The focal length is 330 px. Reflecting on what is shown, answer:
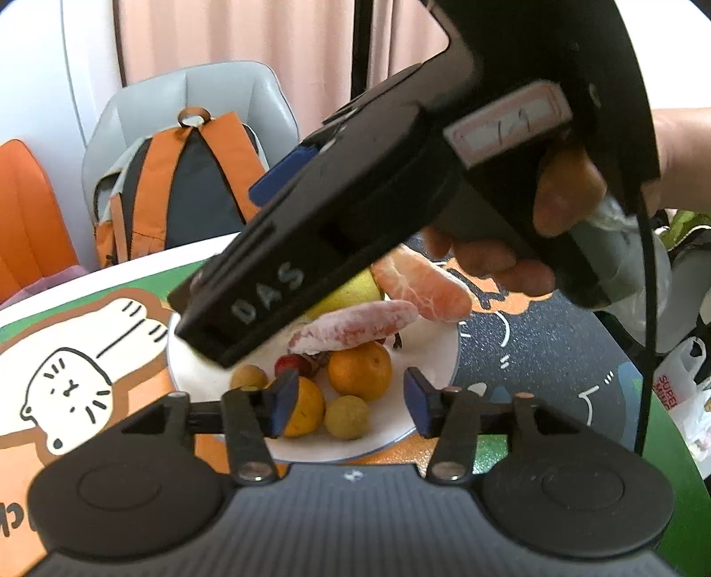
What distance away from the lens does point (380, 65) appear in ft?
3.860

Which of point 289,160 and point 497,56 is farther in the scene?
point 289,160

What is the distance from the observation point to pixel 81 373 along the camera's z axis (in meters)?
0.217

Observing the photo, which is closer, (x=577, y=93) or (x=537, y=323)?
(x=577, y=93)

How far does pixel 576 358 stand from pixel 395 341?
0.179 m

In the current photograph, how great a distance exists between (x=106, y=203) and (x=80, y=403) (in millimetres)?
467

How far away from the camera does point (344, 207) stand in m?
0.067

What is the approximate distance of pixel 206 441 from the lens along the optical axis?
0.197 m

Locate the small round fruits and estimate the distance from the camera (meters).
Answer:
[347, 417], 0.182 meters

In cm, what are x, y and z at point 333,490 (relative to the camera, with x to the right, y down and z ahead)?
(-0.3, 3.5, 5.2)

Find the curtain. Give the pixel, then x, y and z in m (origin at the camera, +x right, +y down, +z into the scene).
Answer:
[231,40], at (-0.458, -0.978, 0.914)

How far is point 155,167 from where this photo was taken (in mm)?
480

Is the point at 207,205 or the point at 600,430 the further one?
the point at 207,205

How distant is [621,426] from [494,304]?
0.177m

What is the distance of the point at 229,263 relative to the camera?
90 millimetres

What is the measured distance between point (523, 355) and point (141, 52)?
1.421 m

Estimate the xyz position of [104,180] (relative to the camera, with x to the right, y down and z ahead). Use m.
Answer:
(-0.486, -0.227, 0.484)

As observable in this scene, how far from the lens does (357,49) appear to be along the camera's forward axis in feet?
3.820

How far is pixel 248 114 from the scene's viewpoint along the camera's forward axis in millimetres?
560
